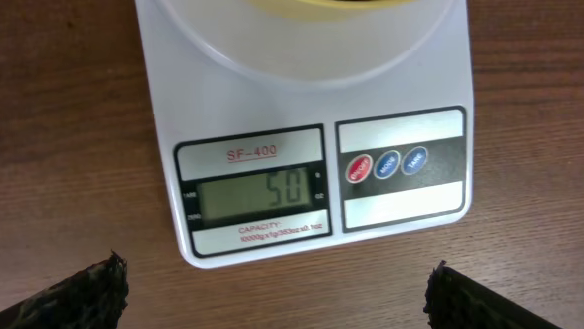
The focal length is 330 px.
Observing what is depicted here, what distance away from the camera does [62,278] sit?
6.17 inches

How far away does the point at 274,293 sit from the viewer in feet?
0.58

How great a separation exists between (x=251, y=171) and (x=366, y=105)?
0.204ft

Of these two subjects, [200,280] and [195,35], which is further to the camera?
[200,280]

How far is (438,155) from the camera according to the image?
0.17 m

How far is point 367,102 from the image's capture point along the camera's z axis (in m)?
0.15

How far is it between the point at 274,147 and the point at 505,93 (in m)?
0.14

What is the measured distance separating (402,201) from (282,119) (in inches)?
2.95

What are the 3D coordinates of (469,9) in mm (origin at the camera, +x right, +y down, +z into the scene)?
(100, -87, 184)

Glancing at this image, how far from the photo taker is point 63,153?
15.3 cm

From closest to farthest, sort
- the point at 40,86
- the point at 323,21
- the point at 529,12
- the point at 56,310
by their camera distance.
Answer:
the point at 56,310 → the point at 323,21 → the point at 40,86 → the point at 529,12

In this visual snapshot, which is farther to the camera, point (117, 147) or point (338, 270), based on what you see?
point (338, 270)

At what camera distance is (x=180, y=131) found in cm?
14.1

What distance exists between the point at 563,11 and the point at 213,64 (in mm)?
207

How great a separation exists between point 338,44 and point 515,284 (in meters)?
0.18

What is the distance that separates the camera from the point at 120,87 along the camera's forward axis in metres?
0.16

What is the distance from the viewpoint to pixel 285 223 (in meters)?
0.16

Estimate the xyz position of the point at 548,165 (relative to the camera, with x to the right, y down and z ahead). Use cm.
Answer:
(15.6, 0.1, 20.0)

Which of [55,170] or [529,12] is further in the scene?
[529,12]

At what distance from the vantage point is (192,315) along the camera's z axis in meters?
0.17

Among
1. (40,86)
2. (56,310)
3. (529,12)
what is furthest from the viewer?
(529,12)

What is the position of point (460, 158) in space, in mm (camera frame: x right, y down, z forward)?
(87, -3, 169)

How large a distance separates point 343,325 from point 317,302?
0.02 meters
